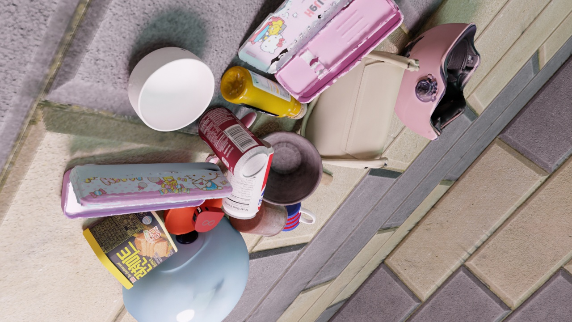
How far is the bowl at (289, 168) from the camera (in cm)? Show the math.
Edge pixels: (289, 131), (289, 205)
Physical span ≈ 14.0 cm
Span in pixels = 205 - 131 = 74 px
Focal length ≈ 410 px
Distance from the camera = focal length × physical span / span in pixels = 410 × 14.0 / 74 = 77.6 cm
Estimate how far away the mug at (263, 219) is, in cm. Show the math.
Edge pixels: (229, 217), (284, 226)
Physical span ≈ 11.9 cm
Span in pixels = √((284 - 229)² + (226 - 217)²) = 56 px
Distance from the camera = focal length × physical span / span in pixels = 410 × 11.9 / 56 = 87.1 cm
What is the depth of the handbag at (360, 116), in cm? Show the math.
Edge pixels: (376, 50), (338, 166)
Physical span ≈ 23.2 cm
Span in pixels = √((376 - 338)² + (166 - 50)²) = 122 px
Distance from the camera = focal length × physical span / span in pixels = 410 × 23.2 / 122 = 78.0 cm
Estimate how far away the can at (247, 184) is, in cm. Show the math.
Edge pixels: (260, 139), (241, 219)
Physical span ≈ 14.5 cm
Span in pixels = √((260 - 241)² + (219 - 139)²) = 82 px
Distance from the camera = focal length × physical span / span in pixels = 410 × 14.5 / 82 = 72.5 cm
